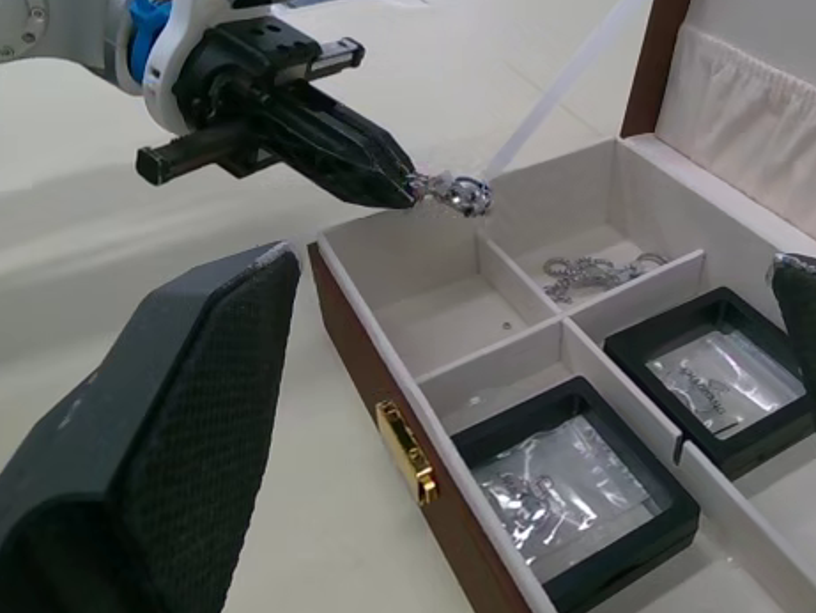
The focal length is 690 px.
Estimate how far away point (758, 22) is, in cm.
30.0
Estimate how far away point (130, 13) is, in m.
0.29
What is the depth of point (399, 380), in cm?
23.0
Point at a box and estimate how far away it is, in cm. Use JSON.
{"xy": [742, 411], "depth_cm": 26.2}
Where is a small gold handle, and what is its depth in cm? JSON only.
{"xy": [411, 461], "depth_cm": 21.4}
